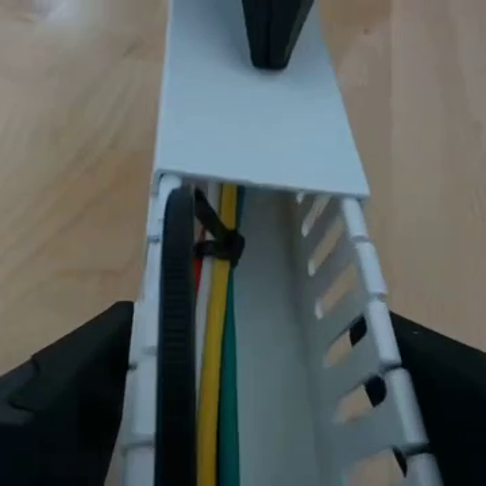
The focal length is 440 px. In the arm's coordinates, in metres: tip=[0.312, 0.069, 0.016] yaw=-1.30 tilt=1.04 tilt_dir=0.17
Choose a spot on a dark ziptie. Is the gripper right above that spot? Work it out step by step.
Dark ziptie: pixel (174, 396)
Where the gripper would land: (239, 343)
Error right in the picture ≈ -0.020 m
Error up in the picture ≈ -0.031 m
Picture right, in the arm's axes = (cos(yaw), sin(yaw)) = (cos(-1.30), sin(-1.30)) = (0.267, -0.964)
Picture up, in the arm's axes = (-sin(yaw), cos(yaw)) = (0.964, 0.267)
Move = error right * picture right + error up * picture up = -0.020 * (0.267, -0.964) + (-0.031) * (0.964, 0.267) = (-0.035, 0.011) m
Target = tip + move = (0.312, 0.069) + (-0.035, 0.011) = (0.277, 0.080) m
Length of the move = sqrt((-0.035)^2 + 0.011^2) = 0.037 m
Lined up (within 0.02 m)? 0.037 >= 0.02, so no
